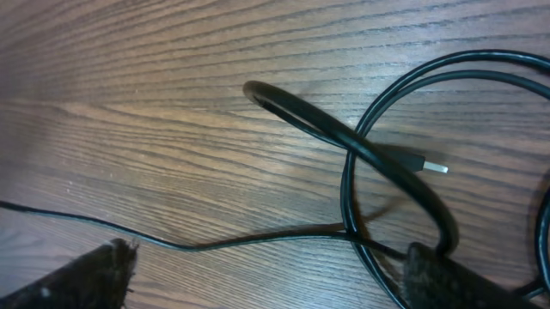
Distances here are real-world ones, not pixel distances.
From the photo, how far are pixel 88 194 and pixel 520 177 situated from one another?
13.67 inches

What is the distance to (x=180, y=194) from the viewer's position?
0.772 feet

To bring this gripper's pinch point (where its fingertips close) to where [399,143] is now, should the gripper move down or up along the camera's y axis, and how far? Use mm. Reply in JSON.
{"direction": "up", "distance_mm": 40}

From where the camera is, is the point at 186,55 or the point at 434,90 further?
the point at 186,55

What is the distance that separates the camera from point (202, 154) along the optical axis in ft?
0.73

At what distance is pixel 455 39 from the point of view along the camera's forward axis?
148 mm

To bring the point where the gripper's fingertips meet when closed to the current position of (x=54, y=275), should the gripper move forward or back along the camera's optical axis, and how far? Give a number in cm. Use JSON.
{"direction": "back", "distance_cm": 2.8}

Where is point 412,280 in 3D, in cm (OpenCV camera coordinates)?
(4.5, 4.1, 8.9)

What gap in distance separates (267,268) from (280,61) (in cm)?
15.2

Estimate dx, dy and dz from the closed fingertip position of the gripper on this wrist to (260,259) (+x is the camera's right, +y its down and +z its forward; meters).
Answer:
(-0.009, 0.047, 0.118)

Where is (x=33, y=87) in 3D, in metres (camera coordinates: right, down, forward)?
(-0.256, -0.071, 0.295)

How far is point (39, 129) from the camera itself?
30.1cm

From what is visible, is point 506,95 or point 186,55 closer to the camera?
point 506,95

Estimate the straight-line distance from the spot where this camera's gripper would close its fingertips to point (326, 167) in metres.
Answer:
0.10

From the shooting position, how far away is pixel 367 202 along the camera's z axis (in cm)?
17.7

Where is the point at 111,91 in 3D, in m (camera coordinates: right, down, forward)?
(-0.146, -0.056, 0.251)

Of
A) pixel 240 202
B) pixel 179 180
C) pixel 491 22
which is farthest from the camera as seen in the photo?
pixel 179 180

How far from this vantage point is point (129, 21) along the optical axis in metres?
0.23

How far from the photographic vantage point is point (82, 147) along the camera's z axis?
277 mm

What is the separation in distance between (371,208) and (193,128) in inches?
5.66

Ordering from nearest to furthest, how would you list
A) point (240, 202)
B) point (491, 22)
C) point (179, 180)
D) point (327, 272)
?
point (491, 22), point (327, 272), point (240, 202), point (179, 180)

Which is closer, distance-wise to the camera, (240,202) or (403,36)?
(403,36)

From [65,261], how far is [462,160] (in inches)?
15.60

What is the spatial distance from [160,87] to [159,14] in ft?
0.19

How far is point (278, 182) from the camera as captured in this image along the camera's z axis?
0.653ft

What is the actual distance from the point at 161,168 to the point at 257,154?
0.09m

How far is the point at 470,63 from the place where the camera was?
14.6 cm
